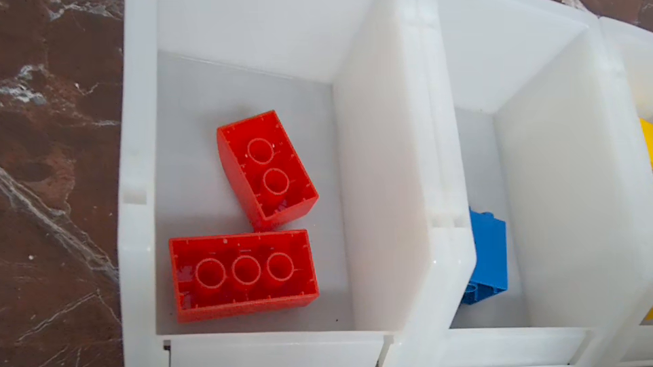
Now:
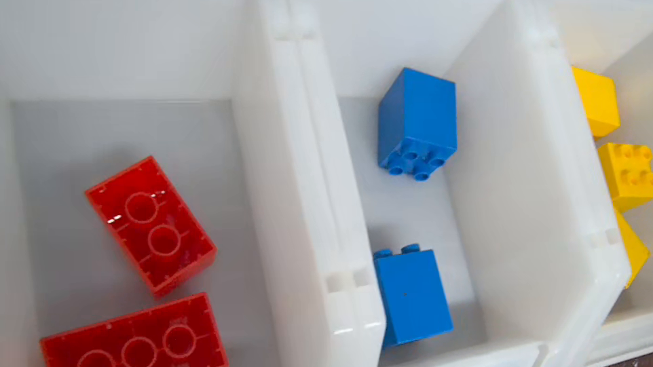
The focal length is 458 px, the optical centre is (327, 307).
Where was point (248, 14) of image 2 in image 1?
[376, 5]
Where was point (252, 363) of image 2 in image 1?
[330, 307]
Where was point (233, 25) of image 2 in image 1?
[358, 14]
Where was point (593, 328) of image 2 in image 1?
[633, 324]
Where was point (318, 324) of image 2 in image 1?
[417, 256]
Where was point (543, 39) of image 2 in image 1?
[611, 69]
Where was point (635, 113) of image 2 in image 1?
out of view
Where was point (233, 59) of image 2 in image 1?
[348, 46]
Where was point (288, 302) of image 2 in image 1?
[376, 250]
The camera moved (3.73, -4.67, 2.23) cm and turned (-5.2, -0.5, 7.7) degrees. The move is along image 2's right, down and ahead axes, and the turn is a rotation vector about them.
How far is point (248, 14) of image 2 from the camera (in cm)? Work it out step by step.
Same point in image 1: (376, 5)
Lens distortion: small, but non-square pixels can throw off triangulation
Estimated depth ~ 18.1 cm
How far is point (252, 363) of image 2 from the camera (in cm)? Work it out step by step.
Same point in image 1: (330, 307)
Lens distortion: small
Without the rotation = (330, 307) rotated by (5.2, 0.5, -7.7) degrees = (331, 265)
Disparity in y = 265 - 363 = -98 px
Pixels from centre = 265 - 307 = -42 px
Depth = (focal length * move down - pixels from centre * move ahead) / disparity = (458 * (-4.67) - (-42) * 2.23) / (-98) = (-2138.86 - (-93.66)) / (-98) = -2045.2 / (-98) = 20.9 cm
